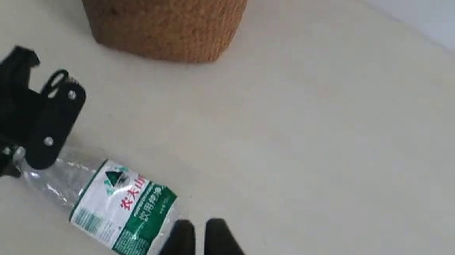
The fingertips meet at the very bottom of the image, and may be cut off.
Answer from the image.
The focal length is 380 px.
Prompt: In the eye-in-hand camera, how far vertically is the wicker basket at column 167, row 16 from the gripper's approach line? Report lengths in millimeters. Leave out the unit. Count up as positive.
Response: +57

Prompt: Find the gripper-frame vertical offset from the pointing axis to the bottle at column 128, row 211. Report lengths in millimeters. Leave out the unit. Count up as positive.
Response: -129

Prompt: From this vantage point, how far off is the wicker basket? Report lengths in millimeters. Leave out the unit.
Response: 379

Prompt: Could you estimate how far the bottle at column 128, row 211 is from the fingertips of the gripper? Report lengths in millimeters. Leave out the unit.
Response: 284

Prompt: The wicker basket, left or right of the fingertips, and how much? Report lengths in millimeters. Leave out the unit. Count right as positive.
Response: -32

